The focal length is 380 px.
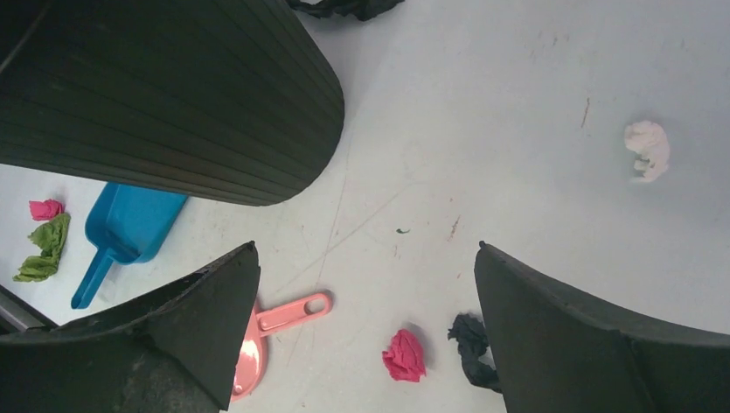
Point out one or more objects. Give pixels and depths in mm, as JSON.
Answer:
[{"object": "black scrap", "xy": [471, 343], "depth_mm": 295}, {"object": "magenta scrap", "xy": [405, 354], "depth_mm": 302}]

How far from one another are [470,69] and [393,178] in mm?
122

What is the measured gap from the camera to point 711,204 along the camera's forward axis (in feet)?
0.852

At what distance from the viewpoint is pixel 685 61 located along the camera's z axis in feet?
0.925

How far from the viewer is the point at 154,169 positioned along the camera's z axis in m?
0.234

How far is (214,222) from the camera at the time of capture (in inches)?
16.63

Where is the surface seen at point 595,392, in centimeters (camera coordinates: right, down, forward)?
(4.3, 3.4, 6.8)

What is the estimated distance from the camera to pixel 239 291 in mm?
124

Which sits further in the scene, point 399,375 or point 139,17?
point 399,375

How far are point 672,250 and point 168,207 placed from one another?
49.3 cm

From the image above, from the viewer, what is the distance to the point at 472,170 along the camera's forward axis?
12.88 inches

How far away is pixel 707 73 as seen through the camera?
0.275 metres

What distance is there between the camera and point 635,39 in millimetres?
298

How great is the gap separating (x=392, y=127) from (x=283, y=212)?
5.54 inches

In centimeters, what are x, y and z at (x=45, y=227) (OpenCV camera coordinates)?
(-42.9, 2.8, 50.7)

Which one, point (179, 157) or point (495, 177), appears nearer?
point (179, 157)

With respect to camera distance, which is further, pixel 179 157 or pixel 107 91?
pixel 179 157

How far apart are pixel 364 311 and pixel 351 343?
0.031 metres
